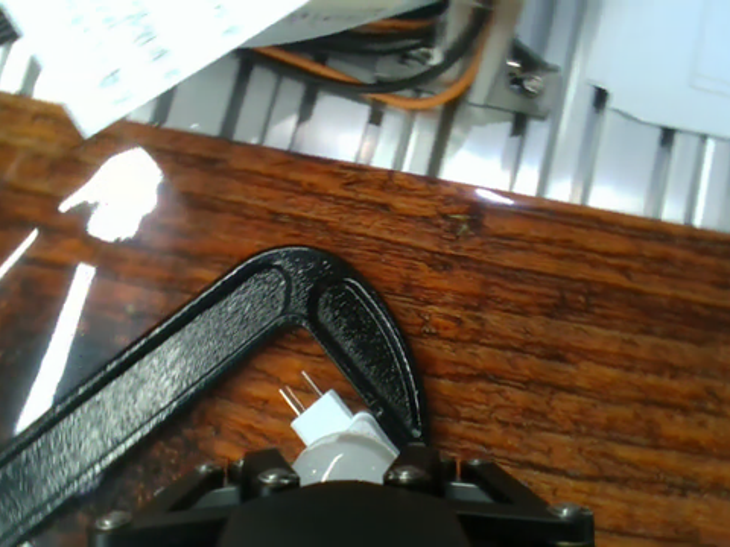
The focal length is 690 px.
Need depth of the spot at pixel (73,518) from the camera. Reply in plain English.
In this image, the depth of the spot at pixel (73,518) is roughly 0.358 m.

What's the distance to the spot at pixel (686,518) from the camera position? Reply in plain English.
In camera coordinates, the spot at pixel (686,518) has a depth of 0.353 m.

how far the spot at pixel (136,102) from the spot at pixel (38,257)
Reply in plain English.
The direct distance between the spot at pixel (136,102) and the spot at pixel (38,257) works out to 0.125 m.

